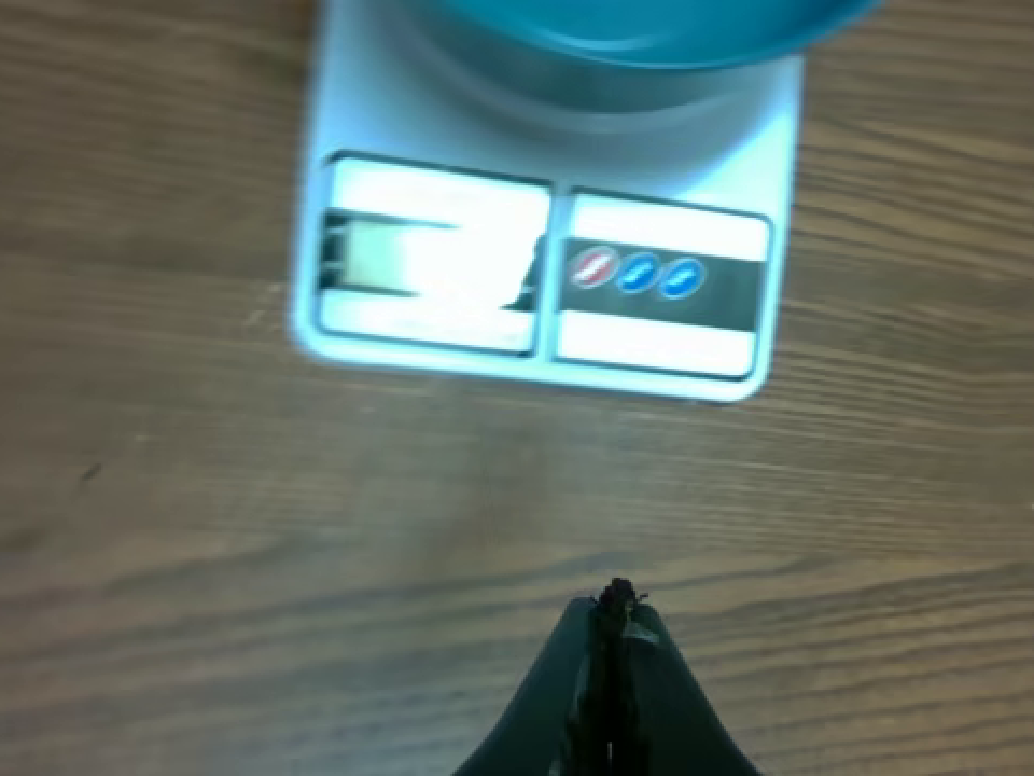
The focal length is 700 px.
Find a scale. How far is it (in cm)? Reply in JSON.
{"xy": [543, 240], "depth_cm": 22.1}
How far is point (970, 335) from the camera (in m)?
0.27
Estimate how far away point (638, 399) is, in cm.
24.3
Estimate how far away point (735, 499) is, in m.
0.25
